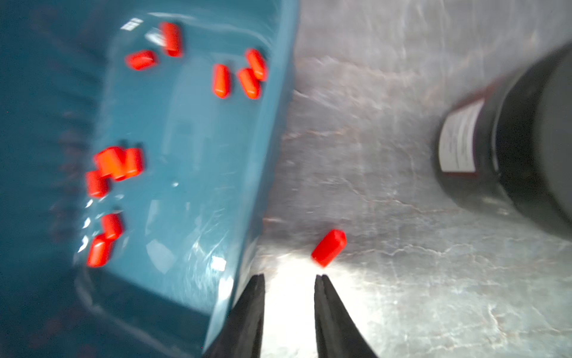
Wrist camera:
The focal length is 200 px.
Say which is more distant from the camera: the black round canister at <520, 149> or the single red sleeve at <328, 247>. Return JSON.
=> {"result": "single red sleeve"}
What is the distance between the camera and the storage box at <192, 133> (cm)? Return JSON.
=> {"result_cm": 14}
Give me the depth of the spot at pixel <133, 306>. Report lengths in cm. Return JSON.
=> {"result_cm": 15}
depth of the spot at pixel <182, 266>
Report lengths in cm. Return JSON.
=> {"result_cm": 14}
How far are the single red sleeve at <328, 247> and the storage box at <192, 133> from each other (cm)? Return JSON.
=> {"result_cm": 12}
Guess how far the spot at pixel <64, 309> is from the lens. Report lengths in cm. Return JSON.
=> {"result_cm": 14}
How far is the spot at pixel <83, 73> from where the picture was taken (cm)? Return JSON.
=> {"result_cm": 14}
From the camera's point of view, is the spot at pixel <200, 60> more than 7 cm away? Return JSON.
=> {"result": true}
